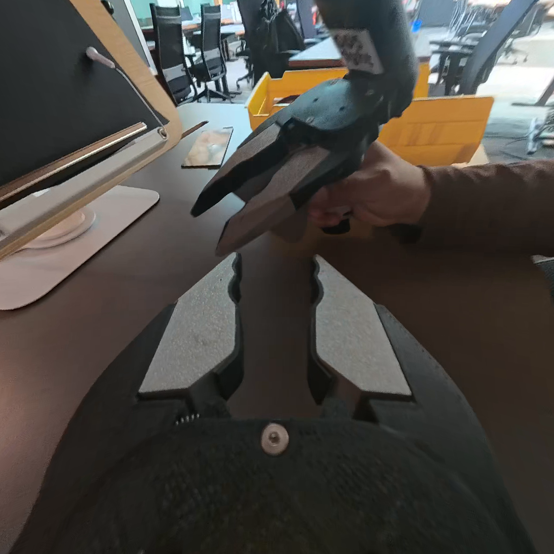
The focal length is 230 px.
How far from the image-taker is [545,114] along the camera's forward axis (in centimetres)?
252.3

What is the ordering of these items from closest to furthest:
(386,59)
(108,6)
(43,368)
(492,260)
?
(386,59), (43,368), (492,260), (108,6)

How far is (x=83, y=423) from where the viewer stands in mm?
56

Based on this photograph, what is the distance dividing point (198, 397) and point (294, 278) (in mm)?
179

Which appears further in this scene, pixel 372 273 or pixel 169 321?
pixel 372 273

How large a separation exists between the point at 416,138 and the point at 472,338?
0.821ft

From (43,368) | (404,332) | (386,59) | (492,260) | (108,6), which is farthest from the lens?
(108,6)

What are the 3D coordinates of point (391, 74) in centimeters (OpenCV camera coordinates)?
(7.6, -13.3, 15.3)

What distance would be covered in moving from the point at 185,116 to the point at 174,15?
2343mm

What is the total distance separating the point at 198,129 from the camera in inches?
21.63

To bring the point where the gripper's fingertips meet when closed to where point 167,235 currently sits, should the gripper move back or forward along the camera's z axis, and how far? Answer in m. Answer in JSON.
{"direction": "forward", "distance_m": 0.141}

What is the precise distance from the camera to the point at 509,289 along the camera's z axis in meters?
0.212

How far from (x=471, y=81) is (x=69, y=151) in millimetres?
2256

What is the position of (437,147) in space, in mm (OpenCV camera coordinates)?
(206, -167, 299)

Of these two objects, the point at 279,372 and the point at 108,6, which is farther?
the point at 108,6

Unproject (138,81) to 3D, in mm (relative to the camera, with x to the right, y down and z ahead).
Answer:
(-165, -232, 276)

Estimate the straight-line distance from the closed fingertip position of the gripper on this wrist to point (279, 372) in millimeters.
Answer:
89

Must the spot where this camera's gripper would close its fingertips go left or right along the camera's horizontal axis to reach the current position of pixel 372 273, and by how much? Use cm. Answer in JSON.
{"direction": "right", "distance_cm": 9.6}

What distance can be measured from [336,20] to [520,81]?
5321 mm

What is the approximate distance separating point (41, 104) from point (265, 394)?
0.304 meters

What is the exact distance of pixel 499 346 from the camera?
17.8 cm

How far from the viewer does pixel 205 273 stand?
247mm

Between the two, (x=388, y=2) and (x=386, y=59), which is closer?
(x=388, y=2)

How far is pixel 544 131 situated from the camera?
82.48 inches

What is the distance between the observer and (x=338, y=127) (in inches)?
6.00

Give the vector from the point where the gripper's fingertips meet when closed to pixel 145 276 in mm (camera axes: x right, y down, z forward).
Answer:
(-140, 14, 96)

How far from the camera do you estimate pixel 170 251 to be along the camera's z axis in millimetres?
272
